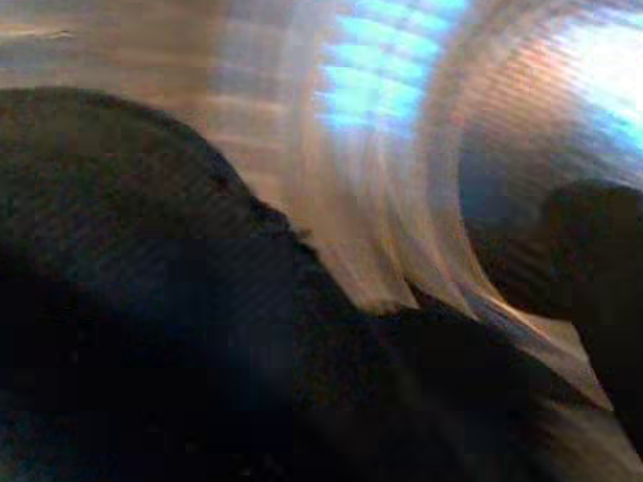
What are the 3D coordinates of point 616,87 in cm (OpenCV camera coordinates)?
(23.5, -12.2, 43.7)

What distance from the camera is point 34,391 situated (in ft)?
0.203

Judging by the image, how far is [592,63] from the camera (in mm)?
438

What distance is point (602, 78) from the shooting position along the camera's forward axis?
0.438 m

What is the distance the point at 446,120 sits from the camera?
465 mm

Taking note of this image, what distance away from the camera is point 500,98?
0.457 metres

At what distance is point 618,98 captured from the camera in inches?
17.23

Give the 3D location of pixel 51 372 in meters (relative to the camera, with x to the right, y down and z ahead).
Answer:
(-0.032, 0.015, 0.063)

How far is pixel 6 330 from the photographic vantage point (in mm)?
63

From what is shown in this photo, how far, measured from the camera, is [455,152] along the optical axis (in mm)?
470

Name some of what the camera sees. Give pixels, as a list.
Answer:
- drum (400, 70)
